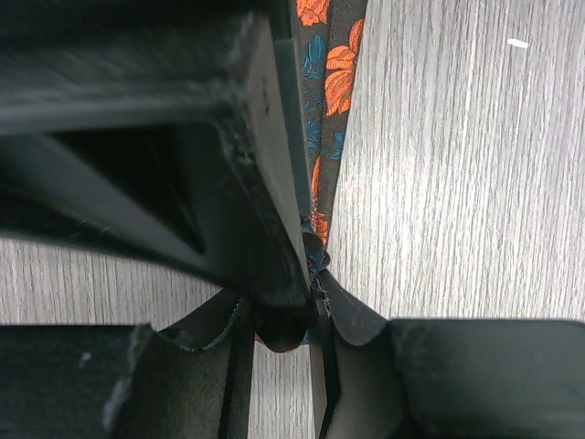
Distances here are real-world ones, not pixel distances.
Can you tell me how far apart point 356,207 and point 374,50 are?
0.215 feet

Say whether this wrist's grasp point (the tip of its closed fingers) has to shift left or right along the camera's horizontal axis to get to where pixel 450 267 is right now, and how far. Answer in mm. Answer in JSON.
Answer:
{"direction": "right", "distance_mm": 74}

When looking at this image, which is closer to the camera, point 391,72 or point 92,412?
point 92,412

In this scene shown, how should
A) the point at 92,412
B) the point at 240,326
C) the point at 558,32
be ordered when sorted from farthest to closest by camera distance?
the point at 558,32, the point at 240,326, the point at 92,412

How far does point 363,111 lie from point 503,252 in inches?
3.50

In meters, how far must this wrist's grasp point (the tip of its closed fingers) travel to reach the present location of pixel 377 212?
0.046

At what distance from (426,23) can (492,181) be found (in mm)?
72

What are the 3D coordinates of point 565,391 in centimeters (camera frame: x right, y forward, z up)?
(2.3, 3.0, -1.4)

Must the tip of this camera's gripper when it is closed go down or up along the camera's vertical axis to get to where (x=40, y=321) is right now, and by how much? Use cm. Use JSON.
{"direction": "down", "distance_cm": 2.8}

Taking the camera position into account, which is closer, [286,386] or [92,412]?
[92,412]

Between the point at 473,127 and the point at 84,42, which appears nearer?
the point at 84,42

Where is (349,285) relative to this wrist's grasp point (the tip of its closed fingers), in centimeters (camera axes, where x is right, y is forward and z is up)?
(2.9, 1.3, -1.1)

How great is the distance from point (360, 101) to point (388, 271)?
0.075 meters

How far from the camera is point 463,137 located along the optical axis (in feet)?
0.500

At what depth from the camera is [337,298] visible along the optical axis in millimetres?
101

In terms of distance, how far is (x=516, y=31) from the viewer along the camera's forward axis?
0.146 metres

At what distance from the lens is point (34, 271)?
162mm

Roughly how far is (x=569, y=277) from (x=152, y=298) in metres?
0.190

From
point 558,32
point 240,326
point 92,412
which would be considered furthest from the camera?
point 558,32

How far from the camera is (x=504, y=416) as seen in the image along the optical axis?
0.095 ft

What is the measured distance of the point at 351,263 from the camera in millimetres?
160

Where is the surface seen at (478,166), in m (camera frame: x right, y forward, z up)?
(0.080, 0.154, 0.024)

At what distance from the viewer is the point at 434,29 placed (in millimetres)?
146

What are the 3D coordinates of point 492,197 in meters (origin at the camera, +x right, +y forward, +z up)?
(0.087, 0.156, 0.011)

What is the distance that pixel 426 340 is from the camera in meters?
0.033

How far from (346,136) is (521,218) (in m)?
0.086

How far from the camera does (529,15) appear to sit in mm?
145
